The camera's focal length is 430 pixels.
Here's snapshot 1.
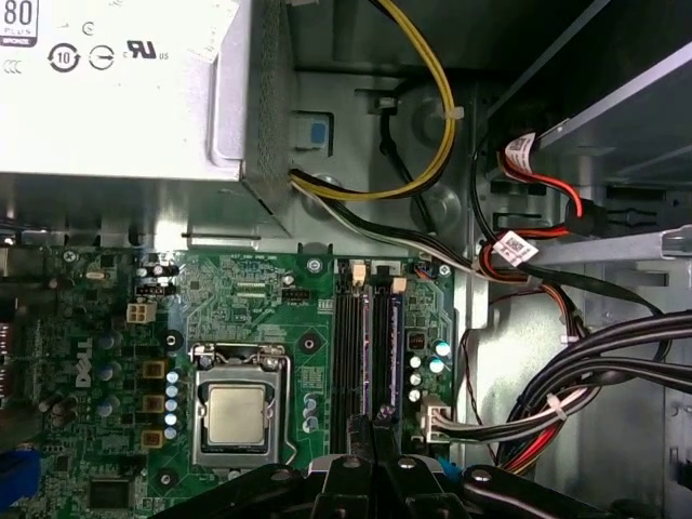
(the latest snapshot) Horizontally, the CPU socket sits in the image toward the left.
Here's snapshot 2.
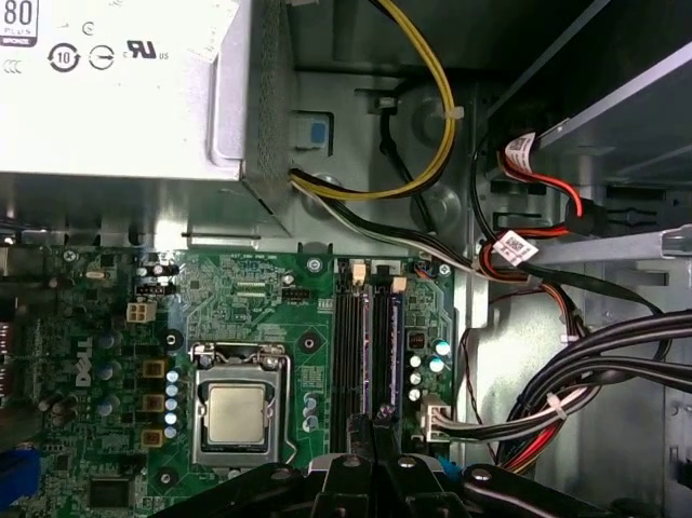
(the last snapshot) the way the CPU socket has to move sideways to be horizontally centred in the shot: right.
